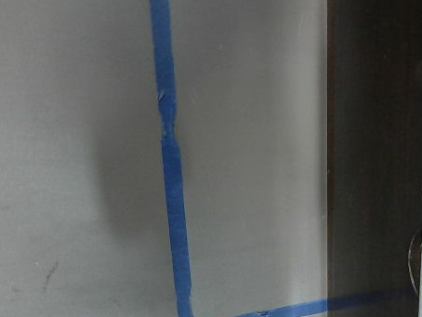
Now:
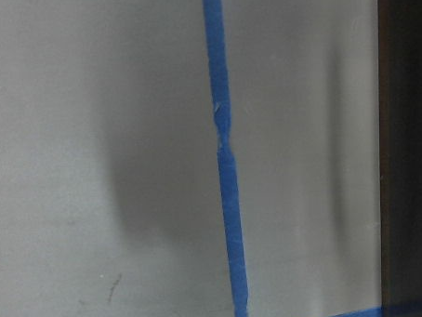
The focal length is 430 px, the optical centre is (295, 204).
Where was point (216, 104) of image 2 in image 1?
[160, 92]
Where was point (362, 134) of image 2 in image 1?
[309, 128]
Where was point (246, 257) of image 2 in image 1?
[190, 248]
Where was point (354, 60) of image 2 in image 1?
[302, 56]
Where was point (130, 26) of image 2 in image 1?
[71, 8]
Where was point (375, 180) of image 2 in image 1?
[322, 175]
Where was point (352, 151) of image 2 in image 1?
[299, 146]
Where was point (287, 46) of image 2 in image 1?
[235, 38]
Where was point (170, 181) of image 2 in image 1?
[111, 168]
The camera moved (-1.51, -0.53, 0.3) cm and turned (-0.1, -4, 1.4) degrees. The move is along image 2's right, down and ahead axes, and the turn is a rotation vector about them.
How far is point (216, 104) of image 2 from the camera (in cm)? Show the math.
In image 1: (160, 92)
Lens distortion: small
Corrected for the turn = (160, 92) rotated by (0.1, 4, -1.4) degrees = (190, 96)
Shift in x = 190 - 216 = -26 px
Pixels from centre = 190 - 295 = -105 px
Depth = (focal length * move right - pixels from centre * move ahead) / shift = (430 * (-1.51) - (-105) * 0.3) / (-26) = (-649.3 - (-31.5)) / (-26) = -617.8 / (-26) = 23.8 cm
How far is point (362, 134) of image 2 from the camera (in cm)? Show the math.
In image 1: (309, 128)
Lens distortion: small
Corrected for the turn = (309, 128) rotated by (0.1, 4, -1.4) degrees = (337, 126)
Shift in x = 337 - 362 = -25 px
Pixels from centre = 337 - 295 = 42 px
Depth = (focal length * move right - pixels from centre * move ahead) / shift = (430 * (-1.51) - 42 * 0.3) / (-25) = (-649.3 - 12.6) / (-25) = -661.9 / (-25) = 26.5 cm
